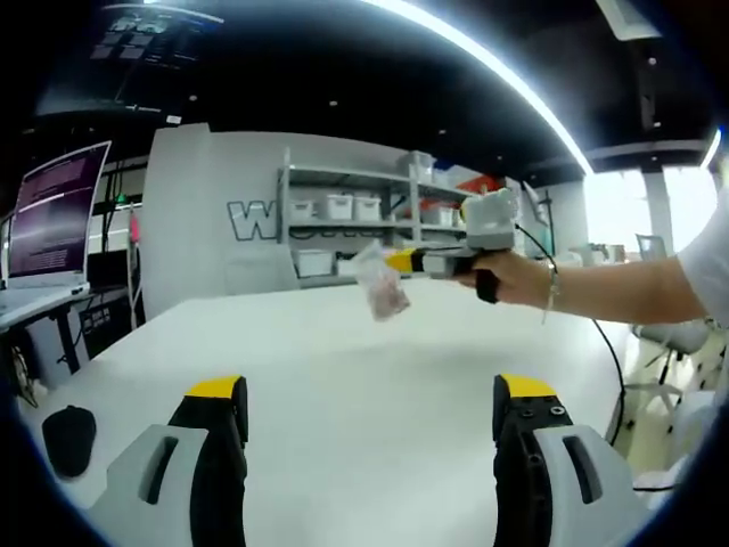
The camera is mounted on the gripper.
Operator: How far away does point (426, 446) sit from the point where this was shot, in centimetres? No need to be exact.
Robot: approximately 15 centimetres
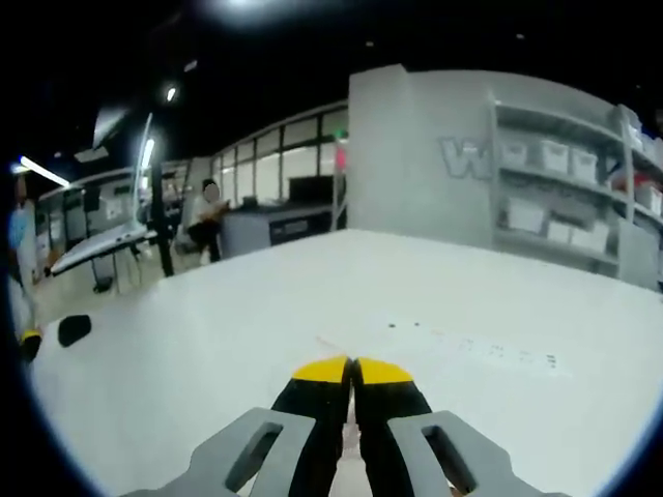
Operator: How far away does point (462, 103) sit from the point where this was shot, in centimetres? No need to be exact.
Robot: approximately 183 centimetres
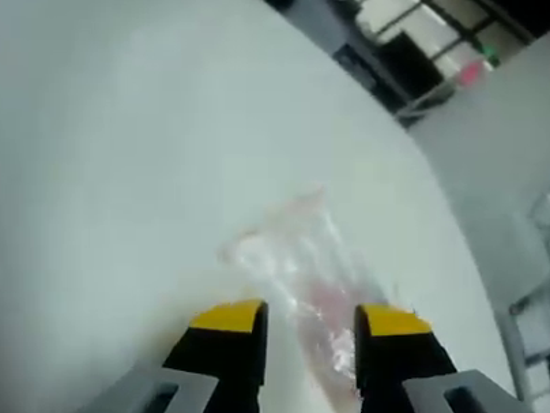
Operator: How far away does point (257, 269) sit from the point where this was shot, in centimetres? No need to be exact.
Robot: approximately 15 centimetres
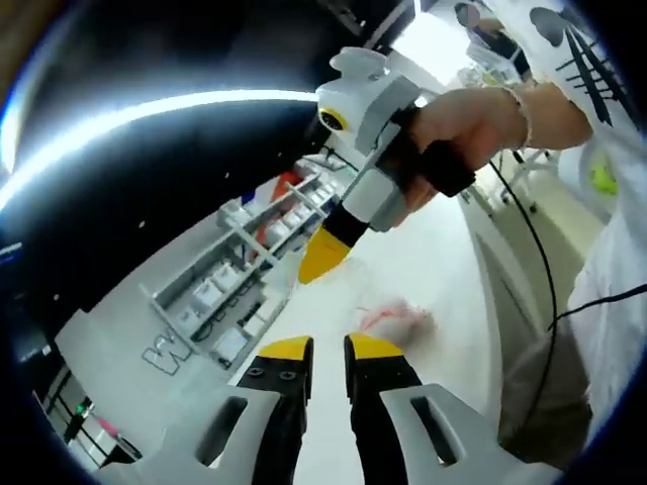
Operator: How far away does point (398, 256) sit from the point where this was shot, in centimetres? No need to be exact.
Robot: approximately 36 centimetres
